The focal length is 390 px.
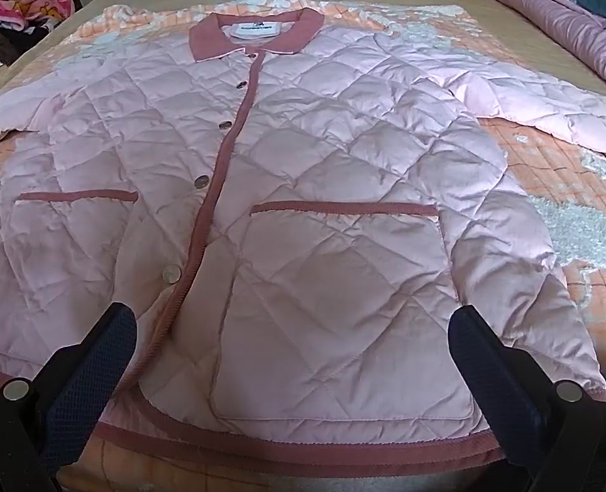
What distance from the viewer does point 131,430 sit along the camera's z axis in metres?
0.204

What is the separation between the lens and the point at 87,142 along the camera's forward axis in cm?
37.2

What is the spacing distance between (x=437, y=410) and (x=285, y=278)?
124 mm

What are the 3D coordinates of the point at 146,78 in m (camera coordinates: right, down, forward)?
(-0.225, -0.235, 0.483)

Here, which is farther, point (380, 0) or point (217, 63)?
point (380, 0)

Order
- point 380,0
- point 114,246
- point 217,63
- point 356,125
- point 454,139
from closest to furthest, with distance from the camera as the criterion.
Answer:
point 114,246 < point 454,139 < point 356,125 < point 217,63 < point 380,0

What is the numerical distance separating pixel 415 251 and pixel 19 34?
6.392 ft

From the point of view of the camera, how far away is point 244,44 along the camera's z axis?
21.65 inches

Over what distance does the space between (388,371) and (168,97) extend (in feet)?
1.359

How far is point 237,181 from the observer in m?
0.320

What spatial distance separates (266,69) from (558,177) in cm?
39.2

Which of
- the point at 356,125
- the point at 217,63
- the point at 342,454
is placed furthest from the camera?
the point at 217,63

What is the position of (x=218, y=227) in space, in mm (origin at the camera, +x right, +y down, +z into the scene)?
(-64, -13, 288)

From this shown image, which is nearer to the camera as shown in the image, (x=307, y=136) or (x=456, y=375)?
(x=456, y=375)

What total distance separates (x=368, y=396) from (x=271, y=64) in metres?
0.452

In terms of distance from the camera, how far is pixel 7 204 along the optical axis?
304 millimetres

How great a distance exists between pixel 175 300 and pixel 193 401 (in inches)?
2.78

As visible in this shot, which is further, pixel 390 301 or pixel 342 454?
pixel 390 301

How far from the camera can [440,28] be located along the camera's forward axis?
2.095 feet

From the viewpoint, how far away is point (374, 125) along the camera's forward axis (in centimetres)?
37.2

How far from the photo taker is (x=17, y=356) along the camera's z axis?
21.3 cm

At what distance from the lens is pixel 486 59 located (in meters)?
0.469

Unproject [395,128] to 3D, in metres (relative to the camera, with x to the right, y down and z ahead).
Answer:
(0.091, -0.114, 0.359)
